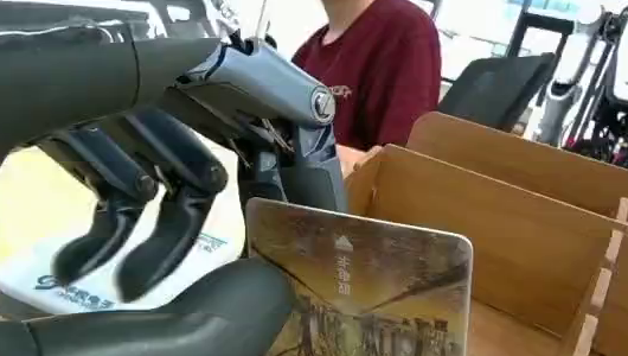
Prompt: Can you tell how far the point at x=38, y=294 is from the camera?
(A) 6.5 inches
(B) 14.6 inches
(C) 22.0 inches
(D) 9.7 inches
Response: (D) 9.7 inches

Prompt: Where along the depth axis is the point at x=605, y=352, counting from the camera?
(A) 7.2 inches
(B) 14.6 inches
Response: (A) 7.2 inches

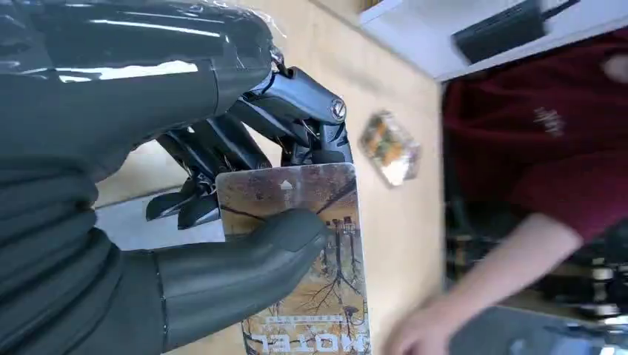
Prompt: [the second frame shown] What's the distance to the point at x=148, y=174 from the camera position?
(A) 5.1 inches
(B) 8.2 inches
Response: (B) 8.2 inches

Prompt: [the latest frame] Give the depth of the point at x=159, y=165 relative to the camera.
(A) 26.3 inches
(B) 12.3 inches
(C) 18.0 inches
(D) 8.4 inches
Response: (D) 8.4 inches

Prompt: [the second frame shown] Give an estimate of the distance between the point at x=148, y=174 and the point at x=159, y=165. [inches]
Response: 0.4 inches

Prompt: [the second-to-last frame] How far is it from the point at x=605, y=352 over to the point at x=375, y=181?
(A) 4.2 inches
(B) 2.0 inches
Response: (A) 4.2 inches

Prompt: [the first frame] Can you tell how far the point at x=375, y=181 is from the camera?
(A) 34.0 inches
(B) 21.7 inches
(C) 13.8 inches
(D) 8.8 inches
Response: (D) 8.8 inches

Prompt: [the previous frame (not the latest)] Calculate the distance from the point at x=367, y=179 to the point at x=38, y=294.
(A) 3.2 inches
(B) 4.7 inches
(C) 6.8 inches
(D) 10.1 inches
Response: (C) 6.8 inches

